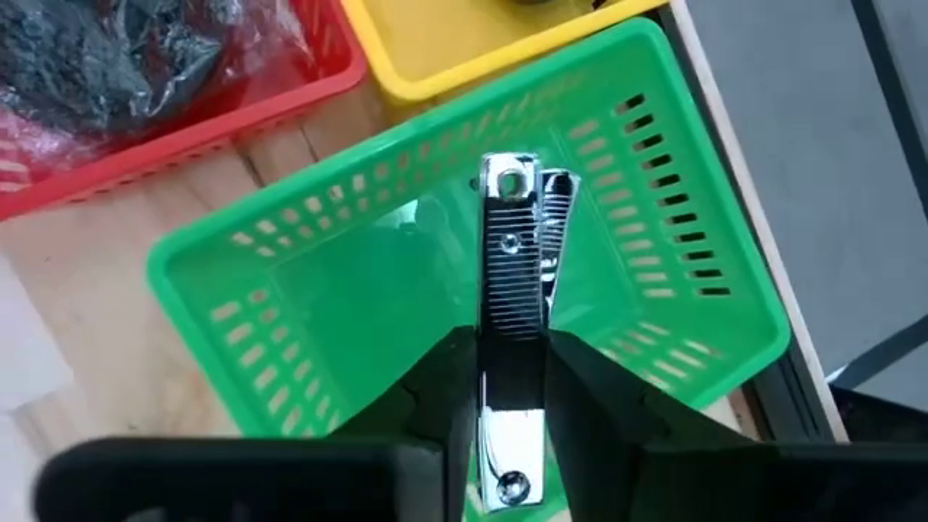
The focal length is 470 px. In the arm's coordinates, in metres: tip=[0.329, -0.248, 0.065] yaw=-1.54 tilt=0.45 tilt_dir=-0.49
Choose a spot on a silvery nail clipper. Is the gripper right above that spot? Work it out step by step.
Silvery nail clipper: pixel (511, 276)
Where the gripper would land: (512, 342)
Gap right in the picture ≈ -0.004 m
Gap up in the picture ≈ 0.016 m
Picture right, in the arm's axes = (cos(yaw), sin(yaw)) = (cos(-1.54), sin(-1.54)) = (0.031, -1.000)
Picture up, in the arm's axes = (-sin(yaw), cos(yaw)) = (1.000, 0.031)
Move = gap right × picture right + gap up × picture up = -0.004 × (0.031, -1.000) + 0.016 × (1.000, 0.031) = (0.016, 0.004) m
New position = tip + move = (0.329, -0.248) + (0.016, 0.004) = (0.345, -0.244) m
Length of the move = √(0.016² + 0.004²) = 0.016 m
Lined up (within 0.02 m)? 0.016 < 0.02, so yes
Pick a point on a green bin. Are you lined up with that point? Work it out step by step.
Green bin: pixel (350, 292)
Where the gripper would land: (512, 342)
Gap right in the picture ≈ -0.037 m
Gap up in the picture ≈ 0.010 m
Picture right, in the arm's axes = (cos(yaw), sin(yaw)) = (cos(-1.54), sin(-1.54)) = (0.031, -1.000)
Picture up, in the arm's axes = (-sin(yaw), cos(yaw)) = (1.000, 0.031)
Move = gap right × picture right + gap up × picture up = -0.037 × (0.031, -1.000) + 0.010 × (1.000, 0.031) = (0.009, 0.037) m
New position = tip + move = (0.329, -0.248) + (0.009, 0.037) = (0.338, -0.211) m
Length of the move = √(0.009² + 0.037²) = 0.038 m
Lined up (within 0.02 m)? 0.038 ≥ 0.02, so no
